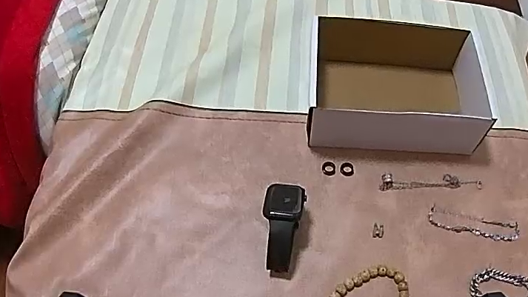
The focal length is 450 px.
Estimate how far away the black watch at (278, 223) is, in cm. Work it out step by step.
Physical size ≈ 7.7 cm
Edge pixels: (268, 270), (288, 184)
Size in pixels = √((288 − 268)² + (270 − 184)²) = 88 px
Depth = focal length × physical size ÷ size in pixels = 450 × 7.7 ÷ 88 = 39.4 cm
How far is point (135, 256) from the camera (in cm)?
40.6
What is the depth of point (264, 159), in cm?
45.8
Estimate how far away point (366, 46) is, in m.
0.494
